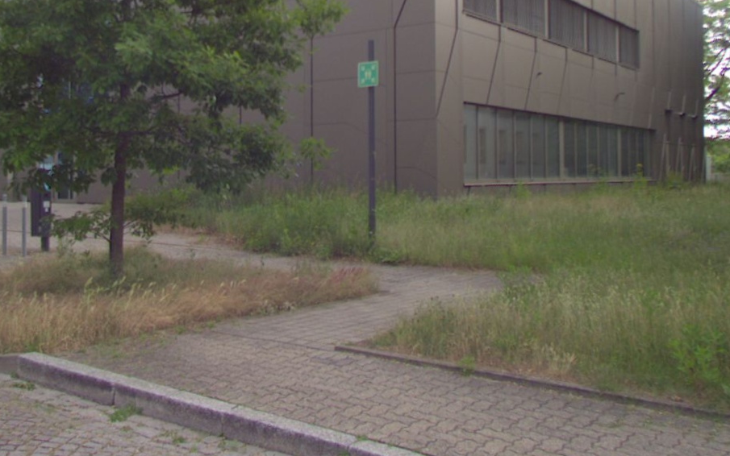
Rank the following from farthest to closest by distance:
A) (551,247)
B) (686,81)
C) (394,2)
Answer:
(686,81), (394,2), (551,247)

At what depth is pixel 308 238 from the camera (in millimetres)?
14211

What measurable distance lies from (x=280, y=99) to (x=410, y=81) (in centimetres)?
1294

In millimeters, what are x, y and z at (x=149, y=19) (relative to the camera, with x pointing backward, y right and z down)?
(-8325, -2314, -2177)

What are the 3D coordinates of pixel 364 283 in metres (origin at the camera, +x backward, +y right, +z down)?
(-9.97, -0.03, 0.65)

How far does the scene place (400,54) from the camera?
21183mm

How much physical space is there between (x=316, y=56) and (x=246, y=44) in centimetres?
97

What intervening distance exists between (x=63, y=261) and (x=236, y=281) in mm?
4970

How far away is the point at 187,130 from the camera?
914 cm

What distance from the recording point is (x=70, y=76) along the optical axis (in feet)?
31.7

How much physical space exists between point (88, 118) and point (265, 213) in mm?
8146

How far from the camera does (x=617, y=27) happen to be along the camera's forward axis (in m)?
33.7

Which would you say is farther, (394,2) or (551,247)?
(394,2)

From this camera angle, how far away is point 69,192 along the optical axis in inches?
352

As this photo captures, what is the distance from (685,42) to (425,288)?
3602cm

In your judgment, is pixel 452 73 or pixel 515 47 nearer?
pixel 452 73

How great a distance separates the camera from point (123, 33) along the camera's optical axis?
8056 millimetres

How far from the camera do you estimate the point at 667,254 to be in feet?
41.8

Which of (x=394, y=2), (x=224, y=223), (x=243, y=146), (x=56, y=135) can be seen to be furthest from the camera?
(x=394, y=2)

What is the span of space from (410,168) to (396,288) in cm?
1051

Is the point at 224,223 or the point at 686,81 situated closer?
the point at 224,223

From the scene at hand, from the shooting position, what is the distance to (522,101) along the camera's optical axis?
25097 mm

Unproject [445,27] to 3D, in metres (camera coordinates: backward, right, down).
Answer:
(-21.13, 2.09, -5.08)
